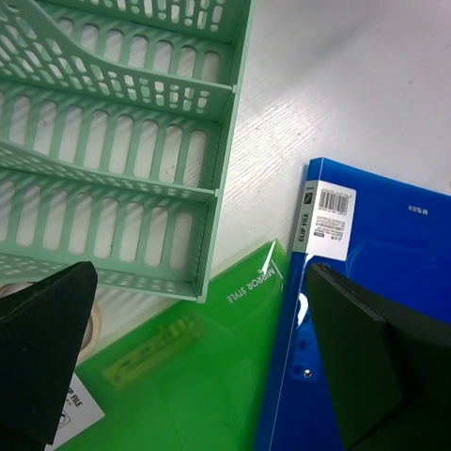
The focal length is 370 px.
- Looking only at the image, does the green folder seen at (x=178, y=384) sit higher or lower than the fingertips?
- lower
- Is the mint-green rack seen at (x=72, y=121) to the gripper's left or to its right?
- left
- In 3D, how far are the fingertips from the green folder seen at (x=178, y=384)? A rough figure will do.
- 237mm
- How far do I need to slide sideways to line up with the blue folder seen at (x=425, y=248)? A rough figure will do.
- right 223mm
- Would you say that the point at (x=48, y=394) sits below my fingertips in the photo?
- yes
